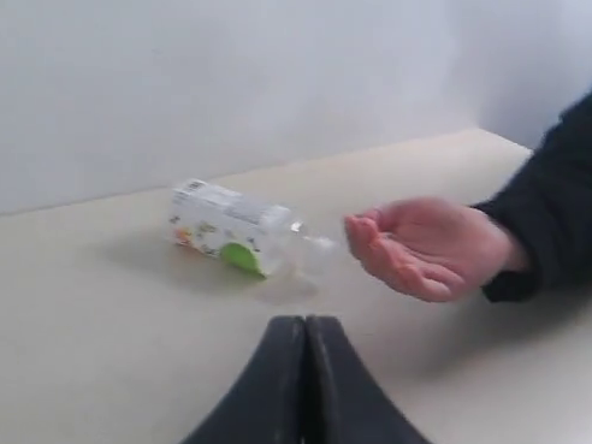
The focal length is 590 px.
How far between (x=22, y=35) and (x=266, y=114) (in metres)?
0.30

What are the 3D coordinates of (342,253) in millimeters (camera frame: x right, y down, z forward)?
(50, 34, 642)

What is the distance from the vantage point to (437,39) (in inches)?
33.77

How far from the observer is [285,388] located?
0.09 m

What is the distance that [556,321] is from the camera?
57.9cm

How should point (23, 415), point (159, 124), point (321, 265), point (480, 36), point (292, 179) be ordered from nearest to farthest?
point (23, 415)
point (321, 265)
point (159, 124)
point (292, 179)
point (480, 36)

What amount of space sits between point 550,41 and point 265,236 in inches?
29.09

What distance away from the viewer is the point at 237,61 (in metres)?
0.68

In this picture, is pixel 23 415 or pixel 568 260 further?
pixel 568 260

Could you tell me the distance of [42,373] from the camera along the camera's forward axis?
1.464 feet

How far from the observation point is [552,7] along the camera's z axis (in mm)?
978

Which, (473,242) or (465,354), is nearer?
(473,242)

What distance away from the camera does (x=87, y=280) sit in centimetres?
54.8

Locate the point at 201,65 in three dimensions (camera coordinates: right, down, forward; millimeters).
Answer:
(-106, -175, 659)

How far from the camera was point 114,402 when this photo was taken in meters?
0.43

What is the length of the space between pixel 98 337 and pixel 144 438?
111 mm

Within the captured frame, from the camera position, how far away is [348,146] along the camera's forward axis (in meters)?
0.87

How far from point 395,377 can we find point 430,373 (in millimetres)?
31

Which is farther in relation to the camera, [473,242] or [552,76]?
[552,76]

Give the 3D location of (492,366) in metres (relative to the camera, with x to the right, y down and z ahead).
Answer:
(0.169, 0.124, 0.513)

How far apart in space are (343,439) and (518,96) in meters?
1.09

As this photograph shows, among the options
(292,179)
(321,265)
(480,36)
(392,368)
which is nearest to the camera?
(392,368)

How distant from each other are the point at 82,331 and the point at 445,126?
69.8cm
